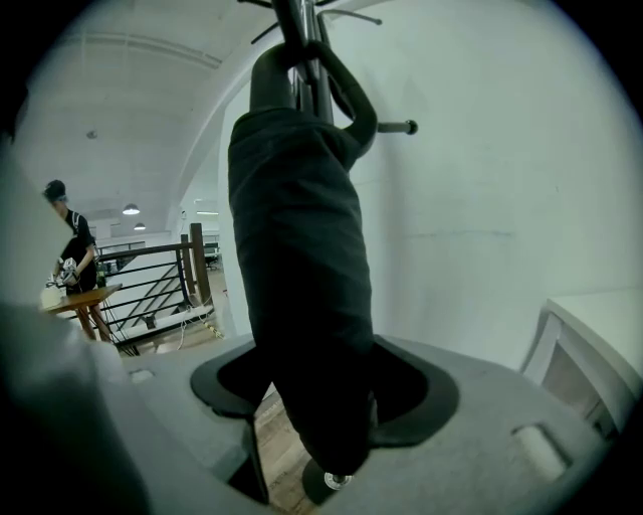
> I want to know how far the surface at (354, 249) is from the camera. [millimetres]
85
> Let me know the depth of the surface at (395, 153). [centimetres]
33.2
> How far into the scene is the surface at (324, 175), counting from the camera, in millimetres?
77
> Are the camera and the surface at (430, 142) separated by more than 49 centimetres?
Nope.
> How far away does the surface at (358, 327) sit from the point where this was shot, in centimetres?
8.1
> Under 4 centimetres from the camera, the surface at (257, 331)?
Nope.
